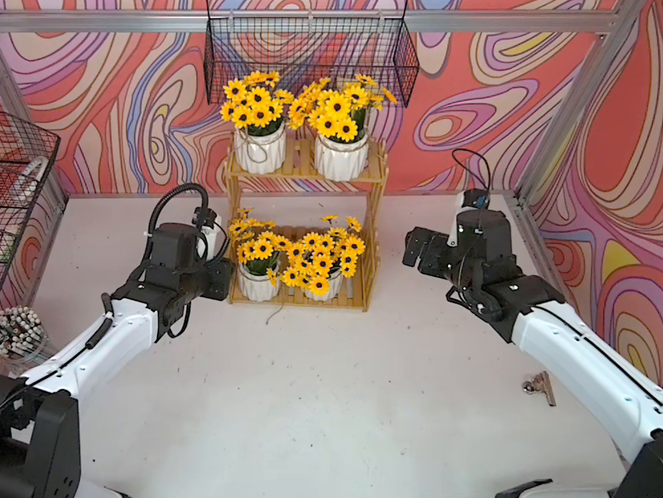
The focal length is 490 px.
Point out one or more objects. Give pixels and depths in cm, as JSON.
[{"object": "clear cup of pencils", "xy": [16, 334], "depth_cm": 77.1}, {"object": "wooden two-tier shelf", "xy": [298, 236], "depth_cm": 89.9}]
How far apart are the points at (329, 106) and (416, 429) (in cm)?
57.6
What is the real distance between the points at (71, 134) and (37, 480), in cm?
87.3
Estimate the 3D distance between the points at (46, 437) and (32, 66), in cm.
82.4
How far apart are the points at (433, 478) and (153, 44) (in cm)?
95.6
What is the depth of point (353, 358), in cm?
94.8
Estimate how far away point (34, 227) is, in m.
1.152
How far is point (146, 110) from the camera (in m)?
1.084
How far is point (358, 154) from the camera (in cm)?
82.6
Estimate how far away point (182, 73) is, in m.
1.016
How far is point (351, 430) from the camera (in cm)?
86.5
